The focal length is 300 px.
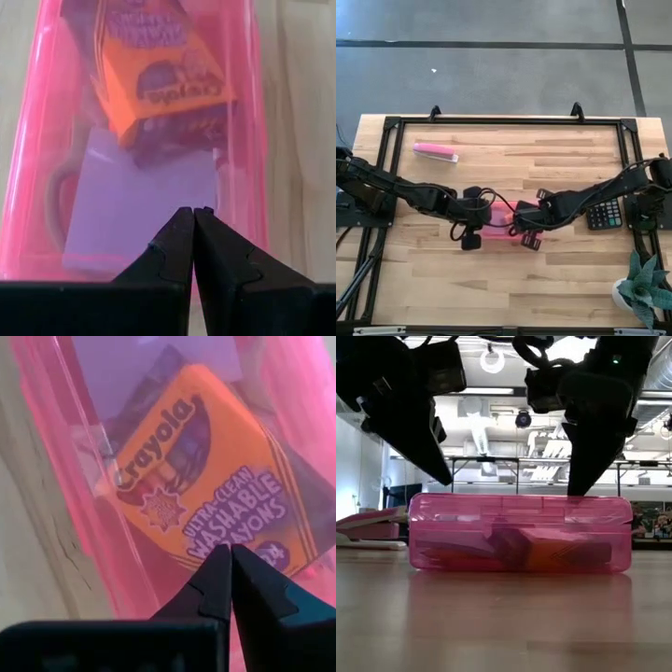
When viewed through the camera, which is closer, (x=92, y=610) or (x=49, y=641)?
(x=49, y=641)

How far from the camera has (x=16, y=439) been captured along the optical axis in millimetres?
181

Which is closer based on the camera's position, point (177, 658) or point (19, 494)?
point (177, 658)

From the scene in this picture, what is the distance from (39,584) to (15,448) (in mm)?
78

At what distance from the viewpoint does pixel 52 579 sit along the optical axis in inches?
7.07

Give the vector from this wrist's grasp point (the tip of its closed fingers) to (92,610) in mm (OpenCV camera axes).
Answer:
(-66, 43, 72)

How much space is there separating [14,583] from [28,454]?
0.240 ft

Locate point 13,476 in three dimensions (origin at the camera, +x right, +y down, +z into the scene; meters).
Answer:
(-0.086, -0.016, 0.181)

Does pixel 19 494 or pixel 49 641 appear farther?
pixel 19 494

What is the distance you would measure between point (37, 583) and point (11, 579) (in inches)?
0.57

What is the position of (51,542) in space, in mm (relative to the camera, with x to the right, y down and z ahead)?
(-65, 22, 180)

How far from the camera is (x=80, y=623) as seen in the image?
0.121ft

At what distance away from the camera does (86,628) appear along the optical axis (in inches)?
1.39

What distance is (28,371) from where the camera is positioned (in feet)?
0.59

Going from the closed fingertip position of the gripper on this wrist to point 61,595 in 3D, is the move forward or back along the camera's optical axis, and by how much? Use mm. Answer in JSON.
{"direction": "forward", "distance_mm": 72}

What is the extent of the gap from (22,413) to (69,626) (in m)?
0.17

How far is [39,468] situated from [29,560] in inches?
2.05

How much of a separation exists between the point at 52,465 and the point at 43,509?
2.5 cm

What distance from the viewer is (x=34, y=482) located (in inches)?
7.10

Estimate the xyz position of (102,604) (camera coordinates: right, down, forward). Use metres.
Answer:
(-0.037, 0.058, 0.178)

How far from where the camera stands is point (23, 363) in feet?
0.59

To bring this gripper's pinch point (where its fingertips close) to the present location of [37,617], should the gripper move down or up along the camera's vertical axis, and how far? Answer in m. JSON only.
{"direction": "down", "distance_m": 0.046}

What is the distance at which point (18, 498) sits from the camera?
18.1cm

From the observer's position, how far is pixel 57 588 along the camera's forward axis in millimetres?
179

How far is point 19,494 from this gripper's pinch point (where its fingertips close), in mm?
131
